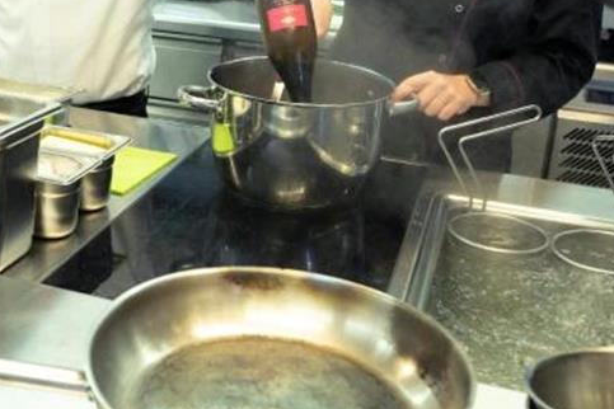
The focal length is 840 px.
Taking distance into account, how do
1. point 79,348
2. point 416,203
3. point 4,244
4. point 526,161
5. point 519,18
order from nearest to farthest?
point 79,348, point 4,244, point 416,203, point 519,18, point 526,161

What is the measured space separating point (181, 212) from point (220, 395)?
0.50m

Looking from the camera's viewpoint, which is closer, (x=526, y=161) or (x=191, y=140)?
(x=191, y=140)

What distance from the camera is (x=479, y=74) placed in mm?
1703

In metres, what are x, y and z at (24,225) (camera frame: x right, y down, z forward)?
(-0.36, 0.03, 1.06)

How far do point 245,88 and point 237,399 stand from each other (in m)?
0.73

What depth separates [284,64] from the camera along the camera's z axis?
4.33 feet

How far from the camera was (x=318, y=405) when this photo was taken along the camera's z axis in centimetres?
81

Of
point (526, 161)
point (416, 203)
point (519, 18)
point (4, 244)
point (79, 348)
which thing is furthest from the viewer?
point (526, 161)

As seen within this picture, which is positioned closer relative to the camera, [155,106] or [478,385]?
[478,385]

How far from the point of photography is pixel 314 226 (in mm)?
1265

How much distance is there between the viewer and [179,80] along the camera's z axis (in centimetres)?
304

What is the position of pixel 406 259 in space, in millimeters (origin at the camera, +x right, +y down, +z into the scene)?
(132, 72, 1190)

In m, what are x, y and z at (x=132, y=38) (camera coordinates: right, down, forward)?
(-0.43, -0.41, 2.02)

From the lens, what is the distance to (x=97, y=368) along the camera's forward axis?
0.76 meters

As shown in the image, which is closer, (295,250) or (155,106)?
(295,250)

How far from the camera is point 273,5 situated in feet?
4.20

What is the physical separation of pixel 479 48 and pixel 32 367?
4.74 ft

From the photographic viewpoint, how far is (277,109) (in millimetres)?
1156

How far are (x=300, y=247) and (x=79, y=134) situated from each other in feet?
1.24

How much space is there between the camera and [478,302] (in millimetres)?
1153

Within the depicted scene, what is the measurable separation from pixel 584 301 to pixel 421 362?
42 centimetres

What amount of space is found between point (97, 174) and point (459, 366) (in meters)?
0.63
